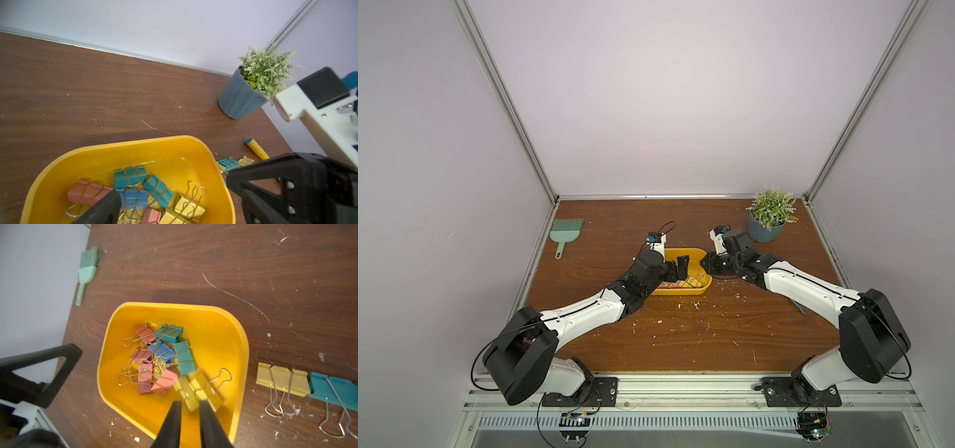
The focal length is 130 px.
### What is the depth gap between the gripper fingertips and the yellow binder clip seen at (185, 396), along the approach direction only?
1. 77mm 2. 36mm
1

